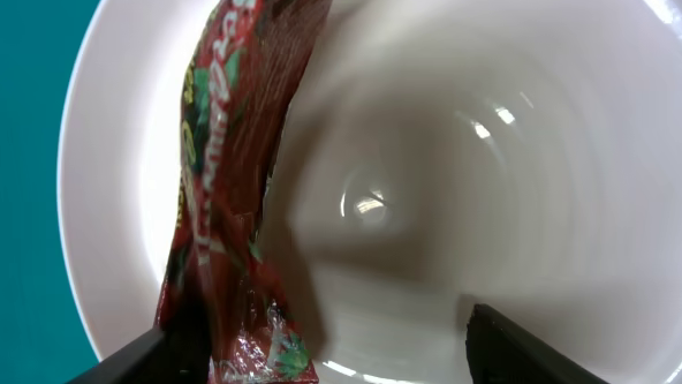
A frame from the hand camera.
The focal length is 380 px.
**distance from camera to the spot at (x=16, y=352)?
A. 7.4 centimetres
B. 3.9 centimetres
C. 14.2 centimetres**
C

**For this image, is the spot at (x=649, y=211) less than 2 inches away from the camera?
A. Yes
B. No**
B

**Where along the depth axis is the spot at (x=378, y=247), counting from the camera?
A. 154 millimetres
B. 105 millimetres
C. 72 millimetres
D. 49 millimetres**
B

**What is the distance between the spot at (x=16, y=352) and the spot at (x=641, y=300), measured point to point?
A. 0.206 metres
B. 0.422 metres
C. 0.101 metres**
A

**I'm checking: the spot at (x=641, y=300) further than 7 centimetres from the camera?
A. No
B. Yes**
B

